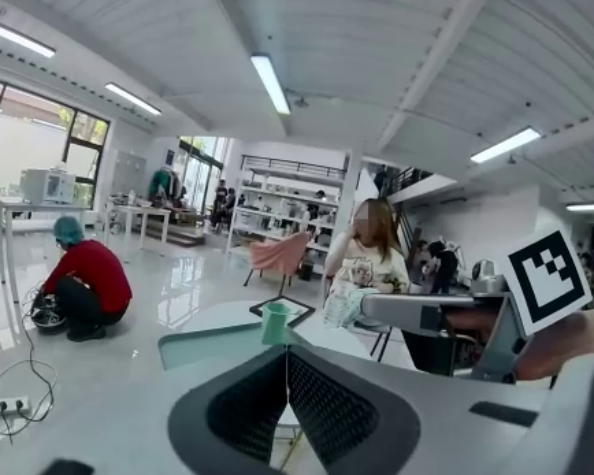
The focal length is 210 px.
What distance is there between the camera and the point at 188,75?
242.2cm

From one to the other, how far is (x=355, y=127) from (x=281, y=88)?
5.843 feet

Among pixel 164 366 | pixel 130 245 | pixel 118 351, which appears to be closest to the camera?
pixel 164 366

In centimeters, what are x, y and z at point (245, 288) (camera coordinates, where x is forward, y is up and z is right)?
(255.1, -64.9, -65.4)

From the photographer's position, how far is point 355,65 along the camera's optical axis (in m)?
1.94

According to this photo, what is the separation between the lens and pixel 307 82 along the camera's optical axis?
246.2 cm

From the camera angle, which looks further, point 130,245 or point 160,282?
point 130,245

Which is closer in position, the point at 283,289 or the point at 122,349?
the point at 122,349

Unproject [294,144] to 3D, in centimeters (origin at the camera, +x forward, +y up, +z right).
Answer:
(409.4, 192.7, -3.0)

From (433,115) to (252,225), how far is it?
11.151 feet

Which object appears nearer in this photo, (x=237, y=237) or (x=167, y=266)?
(x=167, y=266)

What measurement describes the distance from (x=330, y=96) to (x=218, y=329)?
10.456 feet

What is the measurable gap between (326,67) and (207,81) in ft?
5.93

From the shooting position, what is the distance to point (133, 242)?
3121mm

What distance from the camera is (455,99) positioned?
75.82 inches

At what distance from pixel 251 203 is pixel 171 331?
2.97 meters

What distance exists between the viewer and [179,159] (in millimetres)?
4786

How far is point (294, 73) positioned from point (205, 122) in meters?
2.63

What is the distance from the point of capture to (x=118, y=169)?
3.44 meters

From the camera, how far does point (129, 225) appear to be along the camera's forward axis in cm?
220.1

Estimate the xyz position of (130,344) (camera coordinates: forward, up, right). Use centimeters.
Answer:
(102.6, -69.8, -108.3)

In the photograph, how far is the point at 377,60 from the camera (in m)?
1.79

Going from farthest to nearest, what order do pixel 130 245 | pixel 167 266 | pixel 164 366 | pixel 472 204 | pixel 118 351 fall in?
pixel 472 204 > pixel 130 245 > pixel 167 266 > pixel 118 351 > pixel 164 366
